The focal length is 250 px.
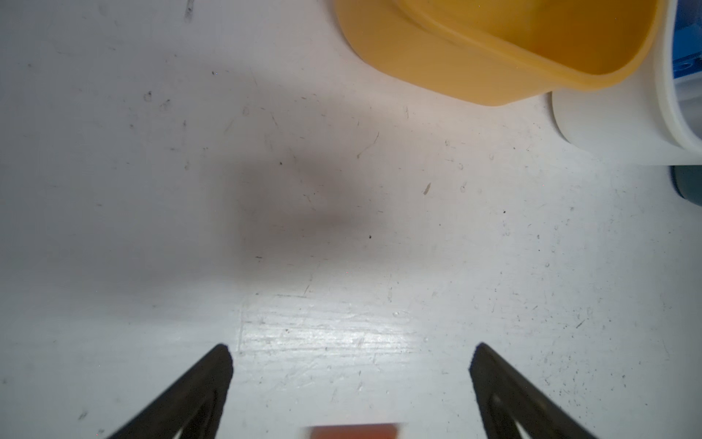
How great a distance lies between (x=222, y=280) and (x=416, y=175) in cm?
12.9

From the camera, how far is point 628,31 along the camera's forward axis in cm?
12.2

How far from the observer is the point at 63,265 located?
0.11 meters

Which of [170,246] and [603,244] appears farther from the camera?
[603,244]

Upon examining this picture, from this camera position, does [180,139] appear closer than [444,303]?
Yes

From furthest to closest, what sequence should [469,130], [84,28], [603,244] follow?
[603,244], [469,130], [84,28]

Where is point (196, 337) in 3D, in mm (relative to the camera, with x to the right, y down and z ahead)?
(-82, 61, 131)

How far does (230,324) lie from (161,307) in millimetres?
34

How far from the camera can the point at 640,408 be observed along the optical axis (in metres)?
0.24

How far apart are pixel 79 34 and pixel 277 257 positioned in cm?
13.0

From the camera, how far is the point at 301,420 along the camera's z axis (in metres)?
0.15

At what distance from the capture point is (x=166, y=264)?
125mm

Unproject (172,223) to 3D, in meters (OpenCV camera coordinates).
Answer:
(-0.090, 0.004, 0.125)

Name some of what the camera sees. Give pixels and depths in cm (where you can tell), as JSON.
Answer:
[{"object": "white tub", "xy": [608, 125], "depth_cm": 15.7}, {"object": "table", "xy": [351, 307], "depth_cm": 15.4}, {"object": "teal tub", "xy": [687, 186]}, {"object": "yellow tub", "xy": [474, 68], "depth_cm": 11.5}]

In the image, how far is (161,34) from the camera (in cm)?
11.9

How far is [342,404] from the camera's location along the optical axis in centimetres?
15.6

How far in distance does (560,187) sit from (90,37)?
0.999ft

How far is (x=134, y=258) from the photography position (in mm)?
121
